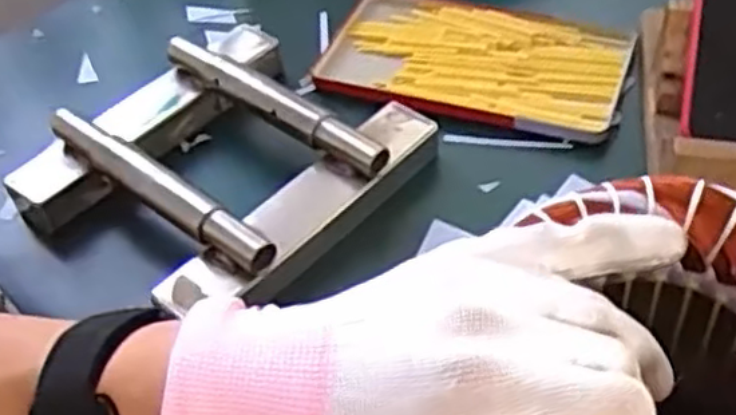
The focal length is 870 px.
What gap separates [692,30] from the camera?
1.678ft

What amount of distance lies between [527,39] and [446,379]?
41.1 cm

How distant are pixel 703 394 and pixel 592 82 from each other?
10.88 inches

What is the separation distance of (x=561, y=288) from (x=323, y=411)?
0.08m

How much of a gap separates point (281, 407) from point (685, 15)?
0.38m

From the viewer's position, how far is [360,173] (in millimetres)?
495

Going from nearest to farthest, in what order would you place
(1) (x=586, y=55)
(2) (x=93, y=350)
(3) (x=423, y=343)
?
(3) (x=423, y=343) < (2) (x=93, y=350) < (1) (x=586, y=55)

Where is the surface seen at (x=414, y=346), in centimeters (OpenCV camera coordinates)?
(1.3, 3.9, 24.6)

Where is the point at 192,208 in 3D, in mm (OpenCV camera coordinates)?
(-93, 0, 460)

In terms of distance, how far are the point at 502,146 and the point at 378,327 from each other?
31.0cm

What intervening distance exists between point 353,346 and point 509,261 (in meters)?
0.06

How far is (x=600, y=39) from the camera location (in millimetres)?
595

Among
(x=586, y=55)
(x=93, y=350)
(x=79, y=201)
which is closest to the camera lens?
(x=93, y=350)

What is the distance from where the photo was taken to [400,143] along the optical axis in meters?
0.51

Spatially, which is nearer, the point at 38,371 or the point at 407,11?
the point at 38,371

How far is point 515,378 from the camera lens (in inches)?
9.21

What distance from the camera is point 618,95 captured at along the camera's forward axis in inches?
22.19

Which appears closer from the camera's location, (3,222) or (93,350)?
(93,350)

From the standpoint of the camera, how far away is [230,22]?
2.103 ft

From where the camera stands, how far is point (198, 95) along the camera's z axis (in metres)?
0.56

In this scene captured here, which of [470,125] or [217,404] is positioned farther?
[470,125]

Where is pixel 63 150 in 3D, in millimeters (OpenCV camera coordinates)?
(-180, -34, 515)

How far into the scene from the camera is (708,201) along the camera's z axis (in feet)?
1.00
